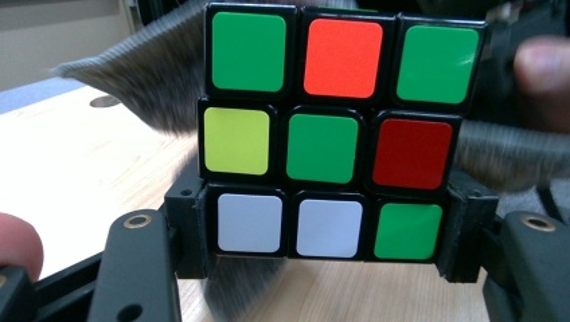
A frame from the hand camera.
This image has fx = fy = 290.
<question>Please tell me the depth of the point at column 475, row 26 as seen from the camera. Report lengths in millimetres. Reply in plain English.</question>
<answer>In camera coordinates, the point at column 475, row 26 has a depth of 66 millimetres.</answer>
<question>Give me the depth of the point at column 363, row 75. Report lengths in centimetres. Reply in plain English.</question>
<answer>Measured from the camera, the point at column 363, row 75 is 7.0 centimetres away.</answer>
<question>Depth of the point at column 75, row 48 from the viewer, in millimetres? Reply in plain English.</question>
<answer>The distance between the lens and the point at column 75, row 48 is 1398 millimetres.</answer>
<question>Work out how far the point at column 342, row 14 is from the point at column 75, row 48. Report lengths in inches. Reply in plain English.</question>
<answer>The point at column 342, row 14 and the point at column 75, row 48 are 69.1 inches apart.</answer>
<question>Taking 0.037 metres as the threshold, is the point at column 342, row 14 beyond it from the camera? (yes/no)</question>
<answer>yes</answer>
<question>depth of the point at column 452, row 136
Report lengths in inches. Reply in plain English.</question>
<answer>Relative to the camera, the point at column 452, row 136 sits at a depth of 2.9 inches.</answer>
